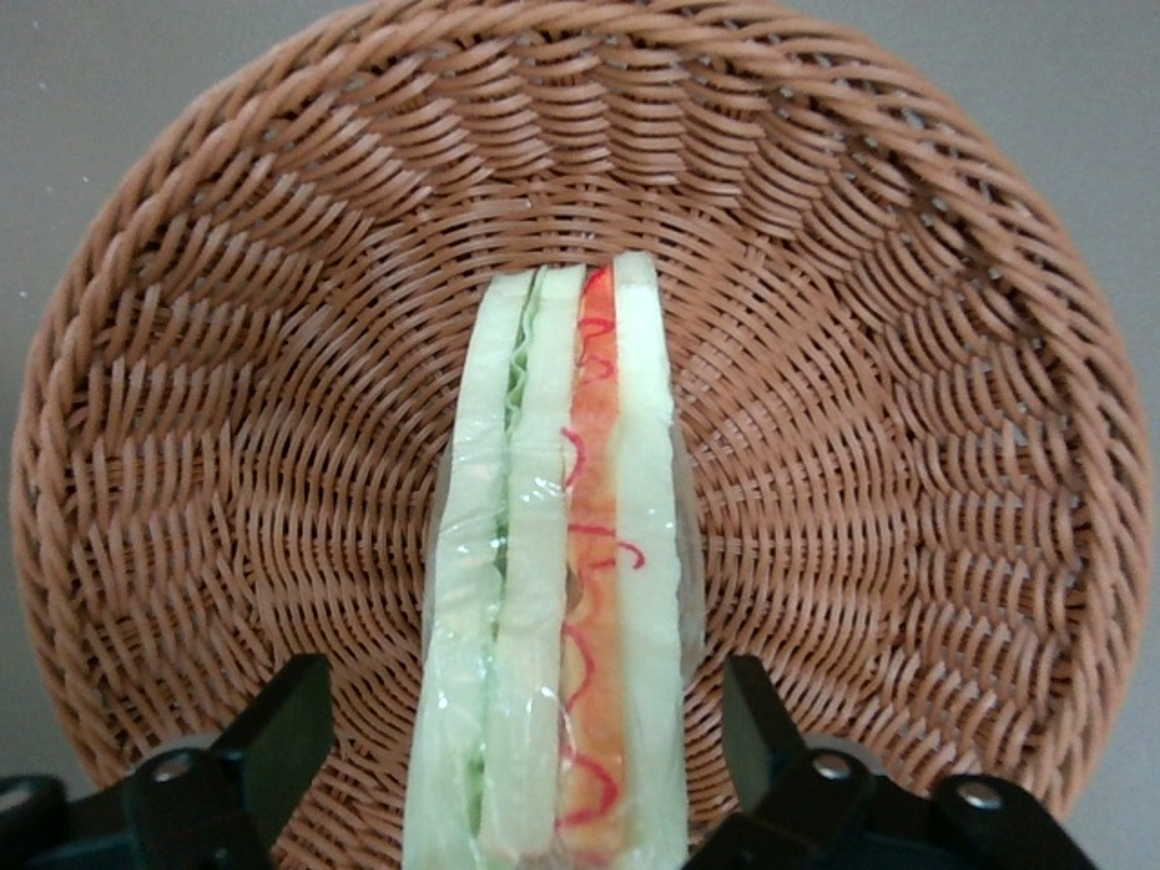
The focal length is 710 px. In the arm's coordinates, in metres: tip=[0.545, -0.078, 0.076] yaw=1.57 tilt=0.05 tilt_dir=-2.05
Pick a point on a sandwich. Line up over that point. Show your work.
Sandwich: at (564, 599)
Spot straight below the gripper: (532, 669)
Gap right in the picture ≈ 0.010 m
Gap up in the picture ≈ 0.027 m
Picture right, in the arm's axes = (cos(yaw), sin(yaw)) = (cos(1.57), sin(1.57)) = (0.001, 1.000)
Picture up, in the arm's axes = (-sin(yaw), cos(yaw)) = (-1.000, 0.001)
Move = gap right × picture right + gap up × picture up = 0.010 × (0.001, 1.000) + 0.027 × (-1.000, 0.001) = (-0.027, 0.010) m
Goal = tip + move = (0.545, -0.078) + (-0.027, 0.010) = (0.518, -0.068) m
Distance to move = √((-0.027)² + 0.010²) = 0.029 m
Lined up already (within 0.02 m)? 0.029 ≥ 0.02, so no
